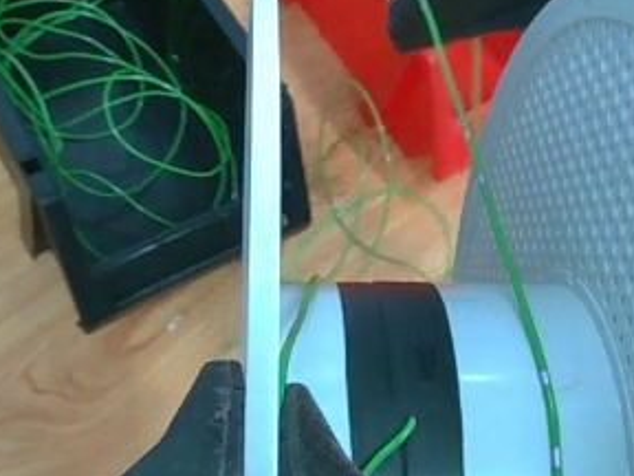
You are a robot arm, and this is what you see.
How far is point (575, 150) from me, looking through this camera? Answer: Roughly 18.2 cm
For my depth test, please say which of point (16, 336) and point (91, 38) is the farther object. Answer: Point (91, 38)
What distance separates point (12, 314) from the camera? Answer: Roughly 42.8 cm
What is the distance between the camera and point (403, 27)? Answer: Roughly 26.9 cm
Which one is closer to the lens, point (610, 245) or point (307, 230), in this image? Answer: Point (610, 245)
